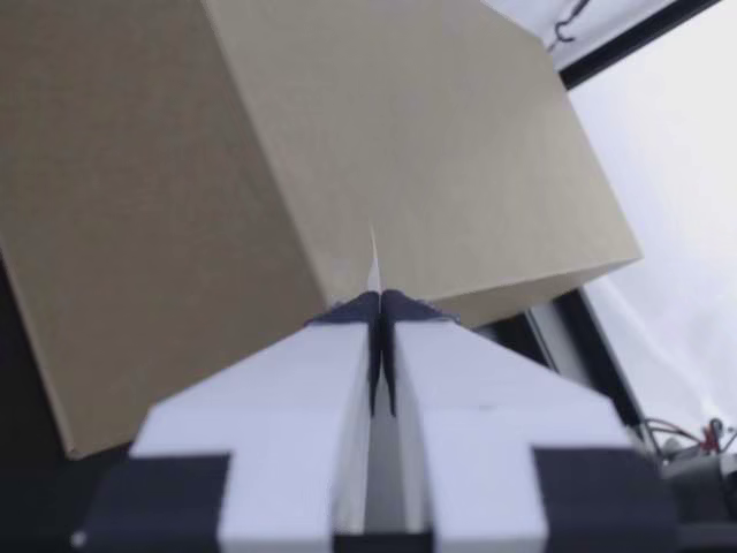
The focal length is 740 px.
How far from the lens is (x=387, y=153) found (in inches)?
10.45

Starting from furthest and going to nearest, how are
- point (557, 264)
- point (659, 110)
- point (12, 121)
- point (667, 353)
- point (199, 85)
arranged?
1. point (667, 353)
2. point (659, 110)
3. point (557, 264)
4. point (12, 121)
5. point (199, 85)

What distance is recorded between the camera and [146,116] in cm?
22.7

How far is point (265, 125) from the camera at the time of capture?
211mm

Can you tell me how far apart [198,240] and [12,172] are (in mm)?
94

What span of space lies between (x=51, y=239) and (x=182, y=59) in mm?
83

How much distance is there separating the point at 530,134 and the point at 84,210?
26.4cm

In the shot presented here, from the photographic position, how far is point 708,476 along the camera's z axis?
0.547 metres

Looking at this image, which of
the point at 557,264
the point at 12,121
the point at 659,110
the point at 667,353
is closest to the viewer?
the point at 12,121

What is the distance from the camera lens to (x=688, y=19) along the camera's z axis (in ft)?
2.189

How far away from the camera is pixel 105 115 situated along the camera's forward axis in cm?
23.7

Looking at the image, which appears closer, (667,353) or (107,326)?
(107,326)

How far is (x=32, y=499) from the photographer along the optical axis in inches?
9.20

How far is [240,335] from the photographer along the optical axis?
212 millimetres

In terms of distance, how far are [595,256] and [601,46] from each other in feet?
1.138

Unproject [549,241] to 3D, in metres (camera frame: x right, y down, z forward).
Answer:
(0.079, -0.016, 0.368)

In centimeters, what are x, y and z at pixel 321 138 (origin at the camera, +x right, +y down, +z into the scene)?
(-2.2, -4.2, 23.3)

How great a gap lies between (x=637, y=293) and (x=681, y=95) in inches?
9.47

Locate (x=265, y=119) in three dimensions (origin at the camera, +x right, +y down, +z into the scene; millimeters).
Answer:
(-36, -44, 213)

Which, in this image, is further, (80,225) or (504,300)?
(504,300)

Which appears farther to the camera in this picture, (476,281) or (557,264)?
(557,264)

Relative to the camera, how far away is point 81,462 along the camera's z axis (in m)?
0.252

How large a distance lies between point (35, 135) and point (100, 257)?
5.4 centimetres
